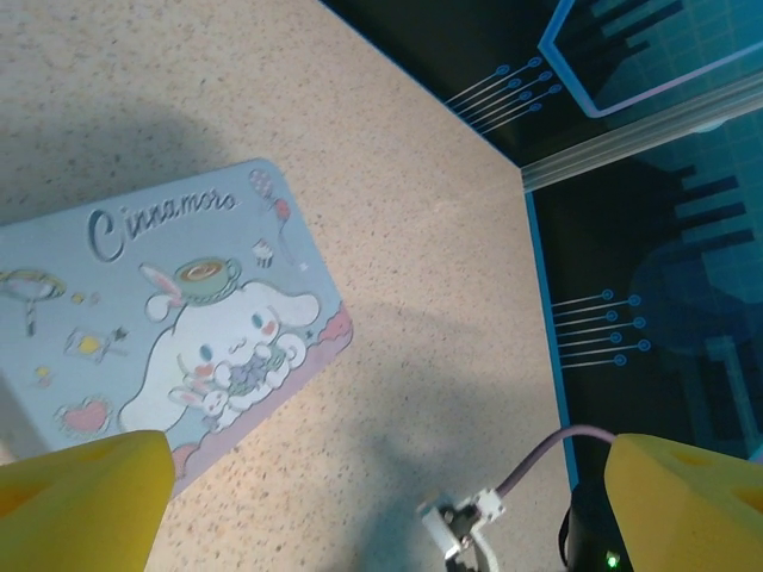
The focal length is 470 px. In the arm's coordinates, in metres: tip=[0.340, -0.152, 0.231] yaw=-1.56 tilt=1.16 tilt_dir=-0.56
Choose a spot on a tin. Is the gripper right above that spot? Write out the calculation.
Tin: pixel (167, 322)
Where the gripper would land: (38, 469)
Offset right in the image ≈ 0.014 m
Offset up in the image ≈ 0.063 m
Image right, in the arm's axes = (cos(yaw), sin(yaw)) = (cos(-1.56), sin(-1.56)) = (0.011, -1.000)
Image up, in the arm's axes = (-sin(yaw), cos(yaw)) = (1.000, 0.011)
Move = offset right × image right + offset up × image up = 0.014 × (0.011, -1.000) + 0.063 × (1.000, 0.011) = (0.063, -0.013) m
Goal = tip + move = (0.340, -0.152) + (0.063, -0.013) = (0.403, -0.165) m
Length of the move = √(0.063² + (-0.013)²) = 0.064 m
Lined up (within 0.02 m)? 0.064 ≥ 0.02, so no
